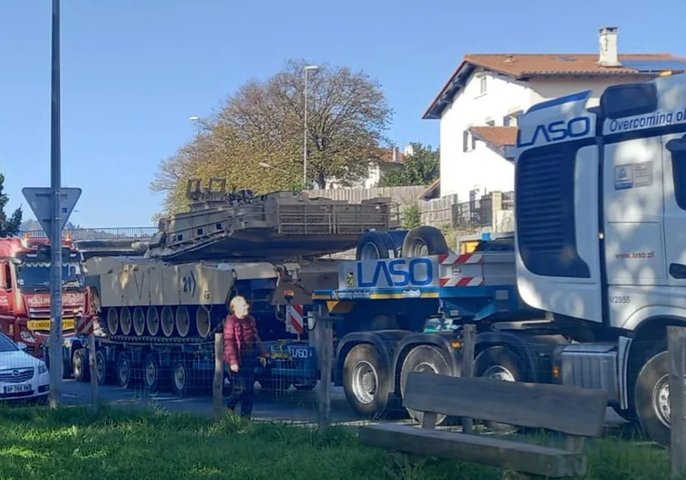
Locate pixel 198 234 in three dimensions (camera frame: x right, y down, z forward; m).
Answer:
(-2.52, -0.09, 18.39)

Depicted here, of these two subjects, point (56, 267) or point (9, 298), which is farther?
point (9, 298)

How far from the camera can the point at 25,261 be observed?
24.3m

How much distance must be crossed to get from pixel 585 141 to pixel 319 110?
45.1m

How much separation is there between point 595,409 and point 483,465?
978mm

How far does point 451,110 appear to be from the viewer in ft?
165

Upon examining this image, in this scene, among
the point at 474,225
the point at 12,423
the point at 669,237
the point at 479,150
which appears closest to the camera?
the point at 669,237

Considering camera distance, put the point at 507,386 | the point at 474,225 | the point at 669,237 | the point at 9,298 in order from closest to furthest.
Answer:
the point at 507,386, the point at 669,237, the point at 9,298, the point at 474,225

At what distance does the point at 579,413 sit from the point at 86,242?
22879mm

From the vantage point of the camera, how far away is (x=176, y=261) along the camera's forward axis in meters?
19.2

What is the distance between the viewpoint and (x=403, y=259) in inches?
509

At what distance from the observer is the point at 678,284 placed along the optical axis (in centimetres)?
938

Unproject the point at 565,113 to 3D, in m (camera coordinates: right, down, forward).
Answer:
(2.24, -1.28, 10.62)

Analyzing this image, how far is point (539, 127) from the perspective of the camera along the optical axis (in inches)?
429

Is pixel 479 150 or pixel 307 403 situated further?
pixel 479 150

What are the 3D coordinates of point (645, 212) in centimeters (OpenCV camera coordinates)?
(277, -25, 962)

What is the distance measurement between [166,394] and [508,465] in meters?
12.2

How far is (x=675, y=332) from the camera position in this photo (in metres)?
7.55

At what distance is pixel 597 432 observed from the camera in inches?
271

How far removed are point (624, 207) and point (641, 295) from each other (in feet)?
2.73

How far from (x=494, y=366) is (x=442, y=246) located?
203cm

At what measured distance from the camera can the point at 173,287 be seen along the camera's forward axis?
18109 millimetres

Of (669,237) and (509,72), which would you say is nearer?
(669,237)
